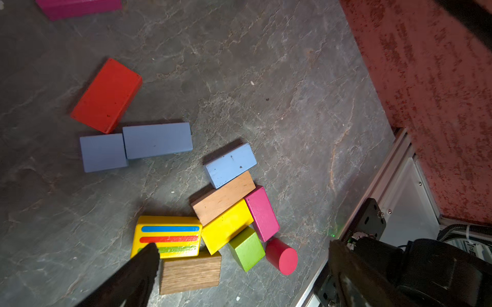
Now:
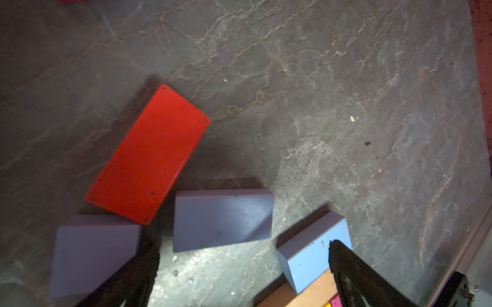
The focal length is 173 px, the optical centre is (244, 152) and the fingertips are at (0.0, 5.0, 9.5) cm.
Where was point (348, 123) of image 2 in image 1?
[250, 86]
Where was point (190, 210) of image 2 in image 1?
[134, 133]
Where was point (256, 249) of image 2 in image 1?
[187, 164]
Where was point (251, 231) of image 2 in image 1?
[176, 145]
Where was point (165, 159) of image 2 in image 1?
[114, 98]
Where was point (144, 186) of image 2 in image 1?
[103, 112]
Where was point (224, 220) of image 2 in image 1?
[158, 139]
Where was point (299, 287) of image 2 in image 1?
[217, 184]
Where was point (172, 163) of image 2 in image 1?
[119, 100]
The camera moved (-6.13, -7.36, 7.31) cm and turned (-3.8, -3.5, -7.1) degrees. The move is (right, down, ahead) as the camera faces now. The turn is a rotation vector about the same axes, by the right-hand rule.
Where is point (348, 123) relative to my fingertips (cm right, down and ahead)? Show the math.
In image 1: (250, 86)
Lens distortion: small
With the camera's turn undone = (250, 86) rotated by (3.8, 3.5, 7.1) degrees = (270, 74)
Parallax in x = 270 - 348 = -78 px
Pixels from centre = 270 - 244 = 26 px
Depth = (focal length * move right - pixels from centre * move ahead) / parallax = (173 * (-6.13) - 26 * 7.31) / (-78) = (-1060.49 - 190.06) / (-78) = -1250.55 / (-78) = 16.0 cm
Right of the camera ≈ 9.7 cm
Down from the camera ≈ -2.5 cm
From the fingertips = (right, down, depth) - fingertips = (9.7, -2.5, 16.0) - (0.0, 5.0, 9.5) = (9.7, -7.5, 6.5) cm
Would the fingertips close on that exact spot? no
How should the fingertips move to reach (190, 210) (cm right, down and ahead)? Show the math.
In image 1: (134, 133)
Lens distortion: small
With the camera's turn undone = (134, 133) rotated by (3.8, 3.5, 7.1) degrees = (151, 110)
Parallax in y = 110 - 210 = -100 px
Pixels from centre = 110 - 152 = -42 px
Depth = (focal length * move down - pixels from centre * move ahead) / parallax = (173 * (-7.36) - (-42) * 7.31) / (-100) = (-1273.28 - (-307.02)) / (-100) = -966.26 / (-100) = 9.7 cm
Right of the camera ≈ -3.0 cm
Down from the camera ≈ 3.0 cm
From the fingertips = (right, down, depth) - fingertips = (-3.0, 3.0, 9.7) - (0.0, 5.0, 9.5) = (-3.0, -2.0, 0.2) cm
Would the fingertips close on that exact spot? maybe
